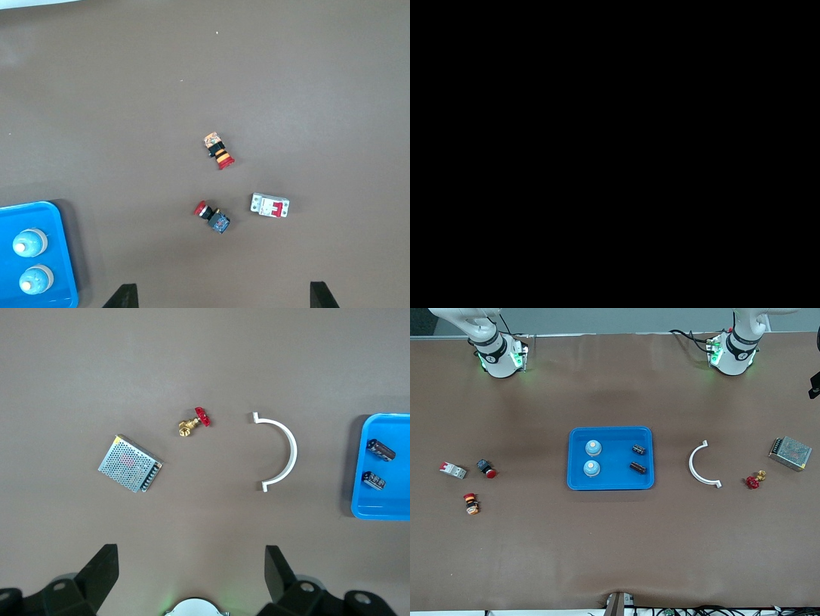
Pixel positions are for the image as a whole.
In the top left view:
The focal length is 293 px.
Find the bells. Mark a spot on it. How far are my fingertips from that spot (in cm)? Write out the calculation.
Where the fingertips would meet: at (224, 288), depth: about 16.4 cm
Bells: at (31, 242), depth: about 63.3 cm
Ahead = object depth - fingertip depth = 63.3 - 16.4 = 46.9 cm
Right of the fingertips: about -45.3 cm
Down from the fingertips: about 7.4 cm
Straight-line distance = sqrt(ahead^2 + right^2 + down^2) = sqrt(46.9^2 + (-45.3)^2 + 7.4^2) = 65.6 cm
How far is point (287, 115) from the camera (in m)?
0.642
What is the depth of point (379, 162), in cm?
65.0
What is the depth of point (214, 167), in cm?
65.6
